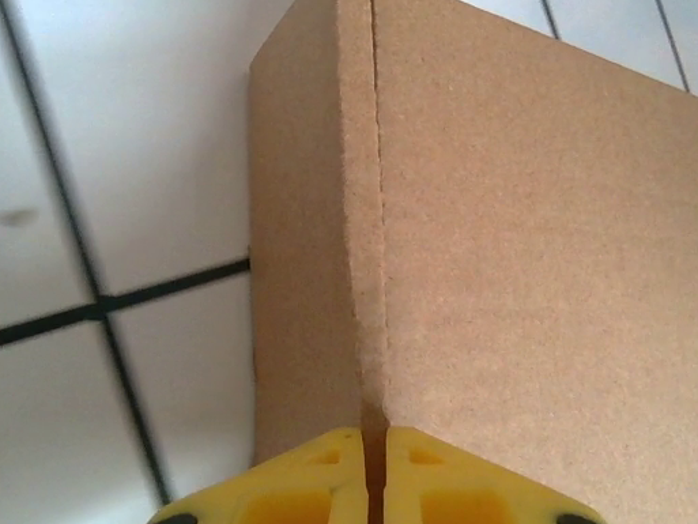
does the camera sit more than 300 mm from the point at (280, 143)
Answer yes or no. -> No.
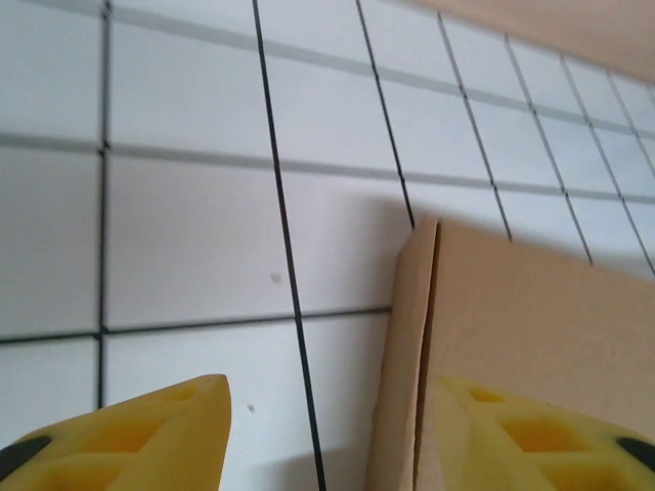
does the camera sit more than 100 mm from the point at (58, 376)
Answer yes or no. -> Yes.
